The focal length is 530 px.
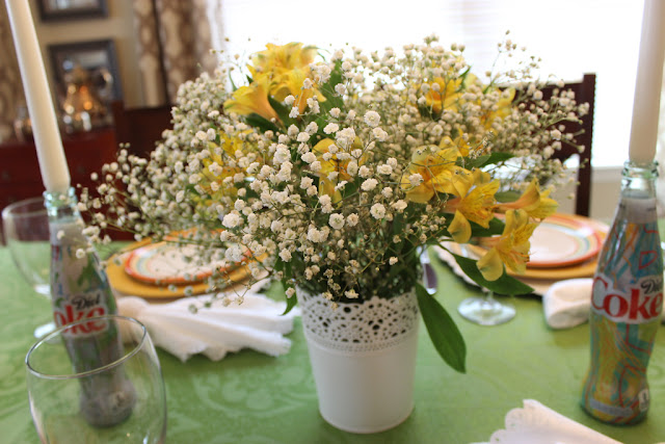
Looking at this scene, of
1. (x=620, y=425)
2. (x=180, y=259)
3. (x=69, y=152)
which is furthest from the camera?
(x=69, y=152)

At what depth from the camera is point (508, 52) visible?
58 cm

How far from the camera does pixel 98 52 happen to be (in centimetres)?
273

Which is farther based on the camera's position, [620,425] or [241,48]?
[241,48]

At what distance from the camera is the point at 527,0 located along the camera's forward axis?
239 cm

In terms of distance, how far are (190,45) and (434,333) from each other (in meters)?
2.31

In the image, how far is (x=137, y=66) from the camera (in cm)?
275

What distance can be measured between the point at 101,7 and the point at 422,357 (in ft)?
8.70

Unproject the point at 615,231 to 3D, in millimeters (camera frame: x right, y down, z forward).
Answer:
(296, 10, 550)

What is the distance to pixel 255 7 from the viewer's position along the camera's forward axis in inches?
101

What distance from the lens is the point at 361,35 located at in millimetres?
2539

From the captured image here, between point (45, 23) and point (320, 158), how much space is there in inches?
114

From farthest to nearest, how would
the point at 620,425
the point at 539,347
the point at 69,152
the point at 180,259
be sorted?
the point at 69,152 → the point at 180,259 → the point at 539,347 → the point at 620,425

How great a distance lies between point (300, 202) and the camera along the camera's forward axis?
1.44 ft

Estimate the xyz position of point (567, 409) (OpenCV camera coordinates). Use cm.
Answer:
(27, 22, 61)

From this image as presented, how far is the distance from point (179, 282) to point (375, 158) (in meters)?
0.52

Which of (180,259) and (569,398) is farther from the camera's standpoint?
(180,259)

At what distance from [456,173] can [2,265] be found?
1.07 metres

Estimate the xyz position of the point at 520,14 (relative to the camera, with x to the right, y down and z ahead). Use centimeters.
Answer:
(86, -95, 241)

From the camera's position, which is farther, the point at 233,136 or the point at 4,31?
the point at 4,31

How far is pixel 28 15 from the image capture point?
60cm

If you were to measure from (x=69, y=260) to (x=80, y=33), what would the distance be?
2556mm

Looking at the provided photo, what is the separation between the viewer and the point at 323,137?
0.50 metres
